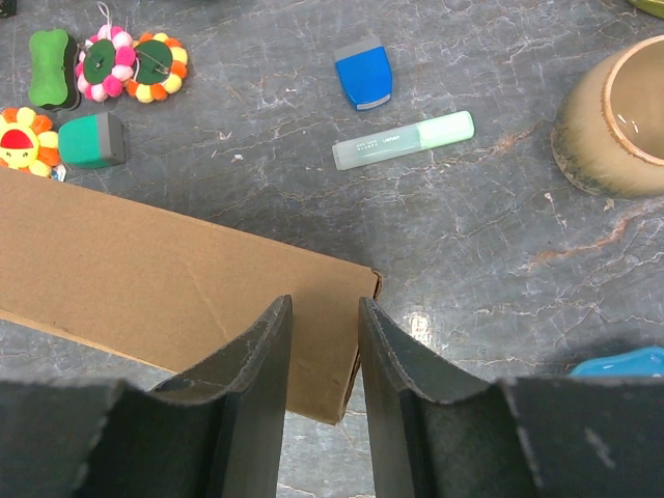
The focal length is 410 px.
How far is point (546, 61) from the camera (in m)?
0.341
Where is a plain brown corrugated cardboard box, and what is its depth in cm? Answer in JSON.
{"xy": [153, 285], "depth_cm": 17.0}
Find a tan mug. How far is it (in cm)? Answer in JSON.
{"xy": [607, 135], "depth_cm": 25.0}
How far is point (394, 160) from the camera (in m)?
0.348
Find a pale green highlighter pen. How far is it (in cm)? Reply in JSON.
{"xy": [450, 129], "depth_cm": 32.8}
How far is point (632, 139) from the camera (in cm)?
31.4
